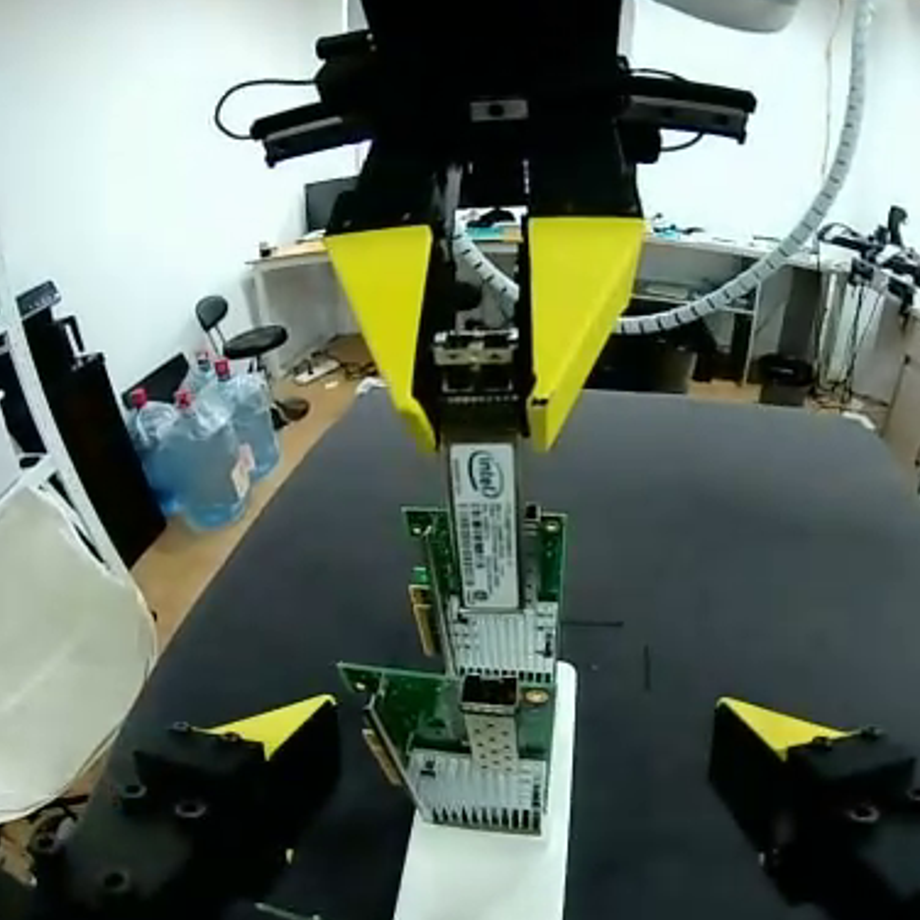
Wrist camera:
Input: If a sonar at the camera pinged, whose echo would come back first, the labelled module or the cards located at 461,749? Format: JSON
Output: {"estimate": "the labelled module"}
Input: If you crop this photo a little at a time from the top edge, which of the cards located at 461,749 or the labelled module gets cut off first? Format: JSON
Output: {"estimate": "the labelled module"}
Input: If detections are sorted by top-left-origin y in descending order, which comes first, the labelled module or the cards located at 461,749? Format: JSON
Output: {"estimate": "the cards"}
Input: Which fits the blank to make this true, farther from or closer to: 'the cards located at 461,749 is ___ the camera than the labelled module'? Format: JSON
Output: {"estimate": "farther from"}
